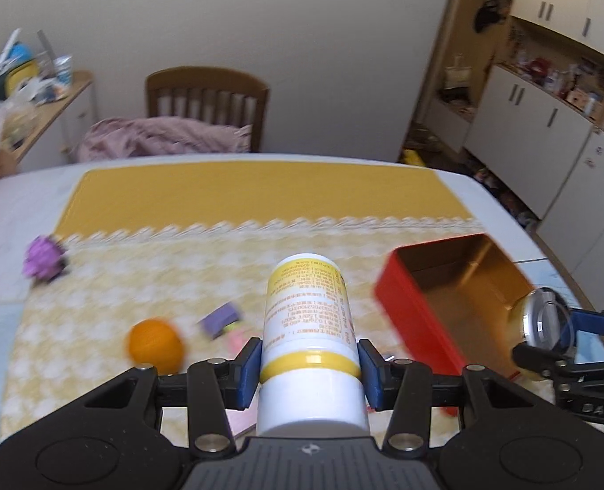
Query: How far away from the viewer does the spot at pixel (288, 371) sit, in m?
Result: Somewhere near 0.115 meters.
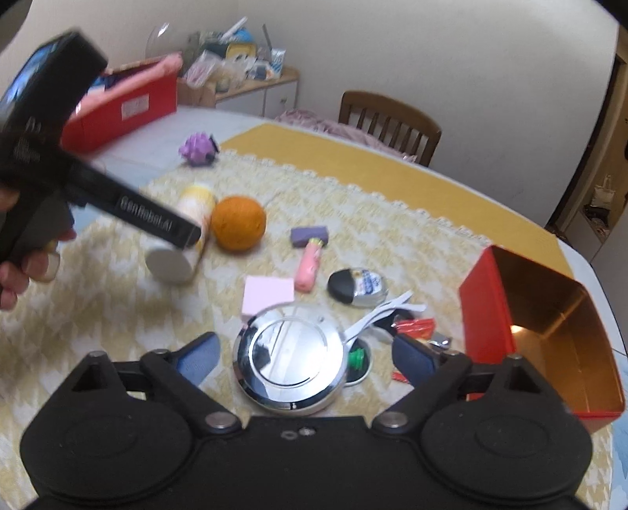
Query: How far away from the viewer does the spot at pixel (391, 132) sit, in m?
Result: Somewhere near 1.044 meters.
